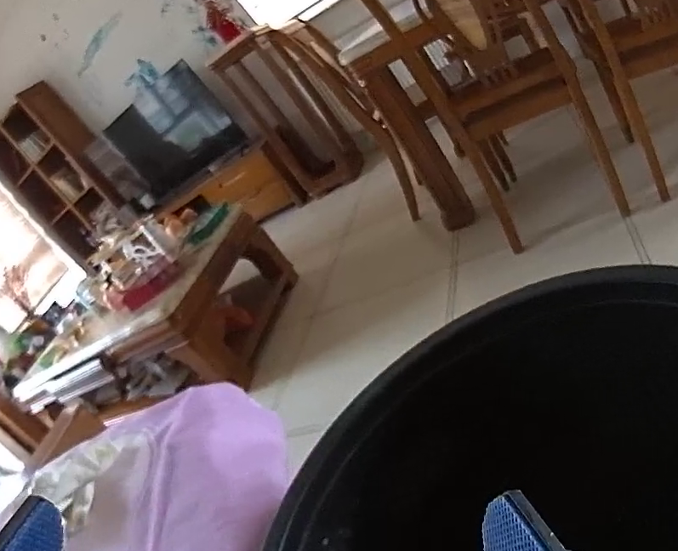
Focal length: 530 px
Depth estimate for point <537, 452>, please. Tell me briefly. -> Somewhere near 0.32 m.
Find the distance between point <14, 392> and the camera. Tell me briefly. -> 2.57 m, roughly.
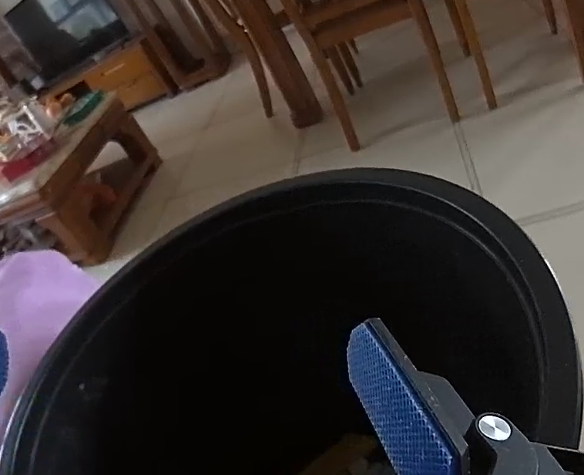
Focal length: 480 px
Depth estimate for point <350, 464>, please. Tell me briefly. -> Somewhere near 0.38 m.
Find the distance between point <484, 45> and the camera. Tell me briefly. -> 1.90 m, roughly.
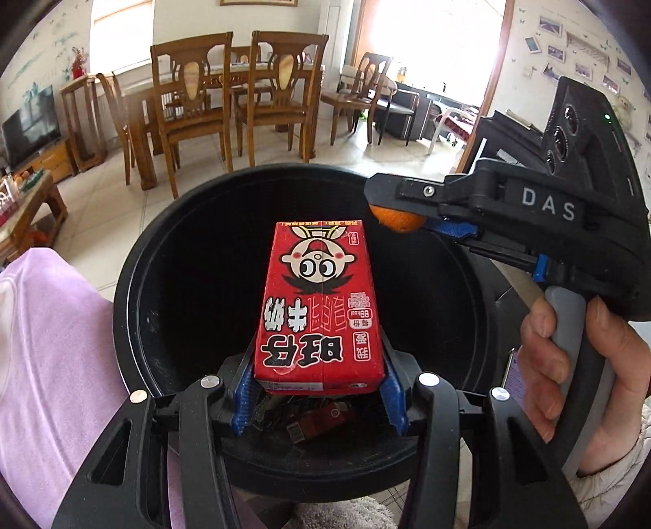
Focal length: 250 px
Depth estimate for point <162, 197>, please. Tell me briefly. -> Somewhere near 1.43 m.
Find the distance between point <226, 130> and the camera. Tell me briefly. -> 1.29 m, roughly.
